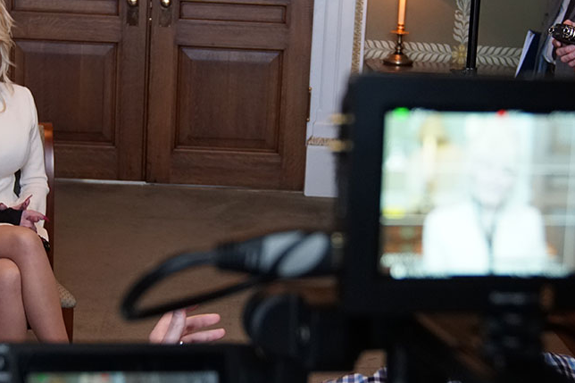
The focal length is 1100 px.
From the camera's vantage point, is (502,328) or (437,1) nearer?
(502,328)

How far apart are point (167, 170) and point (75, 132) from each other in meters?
0.49

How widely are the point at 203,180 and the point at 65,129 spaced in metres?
0.73

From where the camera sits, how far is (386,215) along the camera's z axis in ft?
2.09

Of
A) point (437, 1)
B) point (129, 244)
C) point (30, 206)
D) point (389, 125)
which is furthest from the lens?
point (437, 1)

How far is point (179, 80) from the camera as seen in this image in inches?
210

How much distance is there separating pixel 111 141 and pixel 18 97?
251 cm

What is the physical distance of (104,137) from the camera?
5370mm

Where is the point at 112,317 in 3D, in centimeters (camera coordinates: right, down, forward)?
(-59, 42, 365)

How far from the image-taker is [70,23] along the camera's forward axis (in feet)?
17.1

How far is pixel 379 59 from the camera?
17.4ft

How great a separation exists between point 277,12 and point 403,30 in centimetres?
61

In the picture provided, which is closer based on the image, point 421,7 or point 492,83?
point 492,83

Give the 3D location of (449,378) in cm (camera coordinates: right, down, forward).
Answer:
(10, 12, 70)

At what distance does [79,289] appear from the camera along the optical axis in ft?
12.8

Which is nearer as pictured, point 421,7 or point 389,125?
point 389,125

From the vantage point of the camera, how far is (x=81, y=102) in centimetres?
531

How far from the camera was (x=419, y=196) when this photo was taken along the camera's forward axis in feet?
2.10

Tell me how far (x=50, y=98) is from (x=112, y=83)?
0.31 m

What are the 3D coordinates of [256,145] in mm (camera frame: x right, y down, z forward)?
(-153, -226, 5424)

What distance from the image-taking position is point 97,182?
5400mm

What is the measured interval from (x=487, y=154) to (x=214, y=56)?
186 inches

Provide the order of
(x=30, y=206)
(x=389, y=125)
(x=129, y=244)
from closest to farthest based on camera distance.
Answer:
(x=389, y=125) → (x=30, y=206) → (x=129, y=244)
